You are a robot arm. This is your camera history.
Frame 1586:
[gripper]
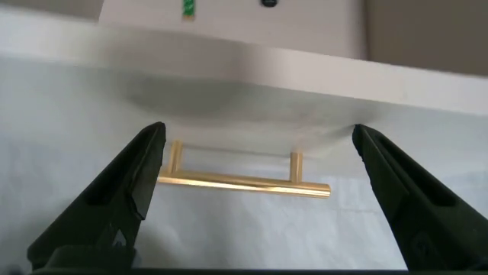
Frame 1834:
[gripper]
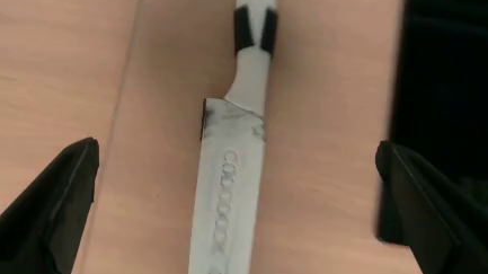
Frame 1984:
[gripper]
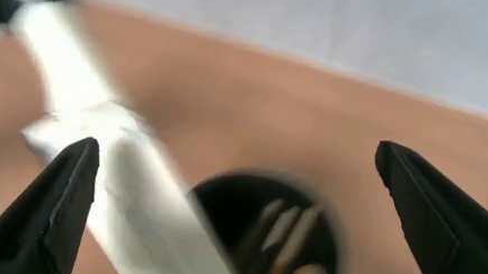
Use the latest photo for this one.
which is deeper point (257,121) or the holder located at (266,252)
point (257,121)
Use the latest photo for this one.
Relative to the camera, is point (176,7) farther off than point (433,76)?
yep
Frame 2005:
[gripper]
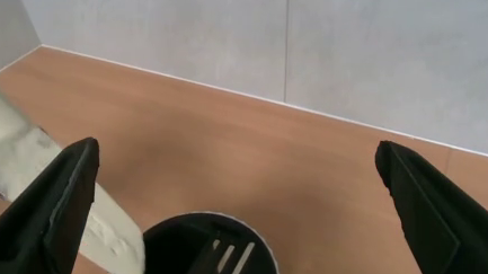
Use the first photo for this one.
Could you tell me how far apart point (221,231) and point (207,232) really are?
approx. 2.4 centimeters
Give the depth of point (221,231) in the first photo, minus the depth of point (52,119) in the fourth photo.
-43.1 centimeters
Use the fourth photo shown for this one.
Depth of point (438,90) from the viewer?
approx. 64.2 centimeters
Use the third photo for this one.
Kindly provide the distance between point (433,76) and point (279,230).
approx. 48.9 centimeters
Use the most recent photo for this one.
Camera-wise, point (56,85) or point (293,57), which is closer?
point (293,57)
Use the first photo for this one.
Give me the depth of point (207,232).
approx. 43.8 centimeters
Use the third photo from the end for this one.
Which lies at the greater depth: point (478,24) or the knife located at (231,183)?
point (478,24)
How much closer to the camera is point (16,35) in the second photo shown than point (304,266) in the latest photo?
25.9 centimeters
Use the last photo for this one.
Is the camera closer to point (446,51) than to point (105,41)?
yep
